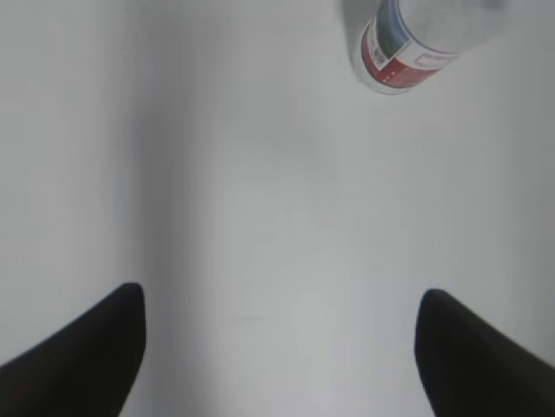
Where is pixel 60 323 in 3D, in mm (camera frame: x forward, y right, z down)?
(377, -193, 111)

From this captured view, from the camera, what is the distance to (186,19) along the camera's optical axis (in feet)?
1.218

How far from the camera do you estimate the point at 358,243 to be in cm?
35.5

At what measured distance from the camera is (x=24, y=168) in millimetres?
382

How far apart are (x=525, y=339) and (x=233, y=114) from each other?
301 mm

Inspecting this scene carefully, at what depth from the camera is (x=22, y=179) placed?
1.252 ft

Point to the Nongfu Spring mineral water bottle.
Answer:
(401, 54)

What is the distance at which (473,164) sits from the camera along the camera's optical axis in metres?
0.351

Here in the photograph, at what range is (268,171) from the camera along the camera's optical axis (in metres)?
0.363

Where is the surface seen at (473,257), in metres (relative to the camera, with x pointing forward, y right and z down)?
(0.347, 0.156, 0.049)

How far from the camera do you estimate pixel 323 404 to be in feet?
1.166

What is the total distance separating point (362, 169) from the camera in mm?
357

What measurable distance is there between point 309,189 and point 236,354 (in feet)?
0.499

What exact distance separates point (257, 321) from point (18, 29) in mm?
334

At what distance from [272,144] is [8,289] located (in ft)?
0.877
